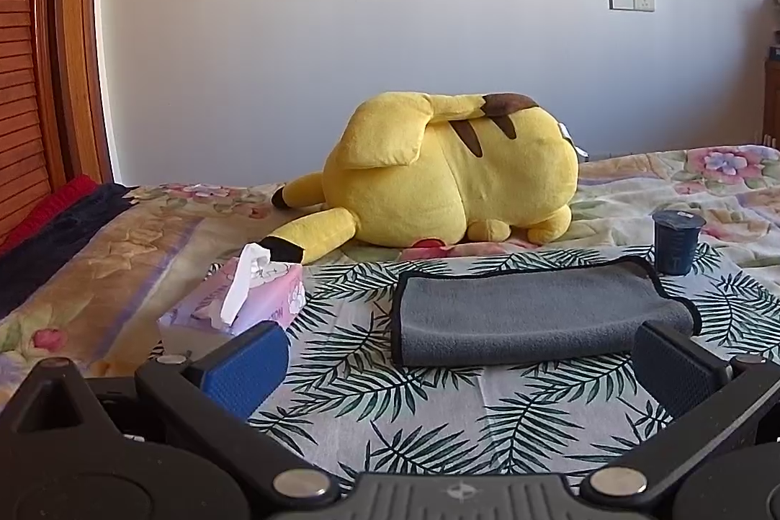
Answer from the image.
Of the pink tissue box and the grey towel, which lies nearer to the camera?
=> pink tissue box
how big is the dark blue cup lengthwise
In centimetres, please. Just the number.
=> 8
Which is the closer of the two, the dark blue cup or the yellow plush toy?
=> dark blue cup
